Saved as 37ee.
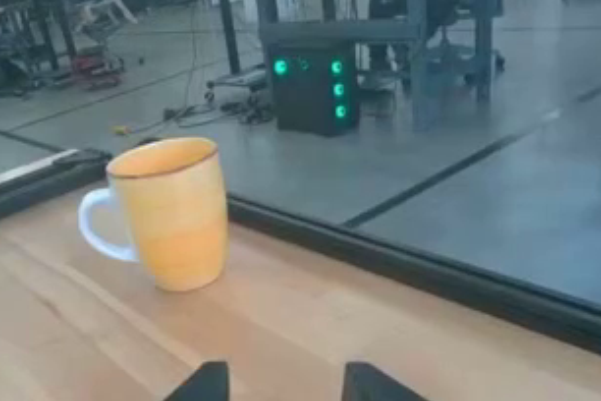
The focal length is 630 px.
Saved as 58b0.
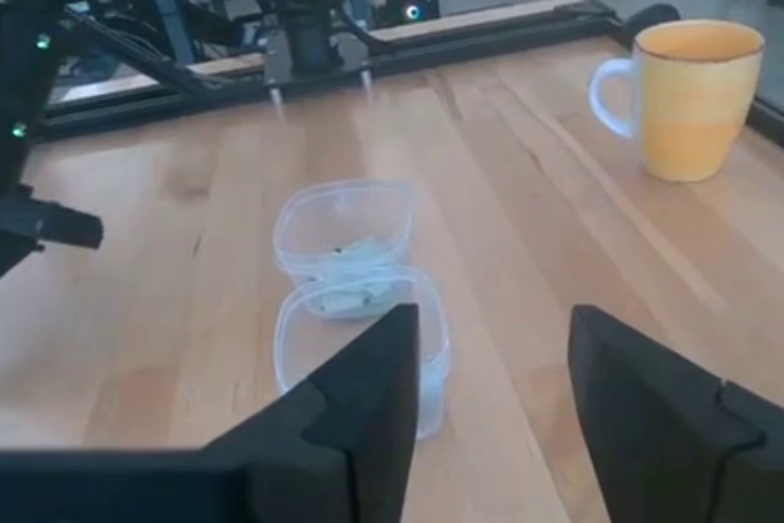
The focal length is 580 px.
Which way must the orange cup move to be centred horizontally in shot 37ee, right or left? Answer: right
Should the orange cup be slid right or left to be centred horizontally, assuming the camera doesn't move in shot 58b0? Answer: left
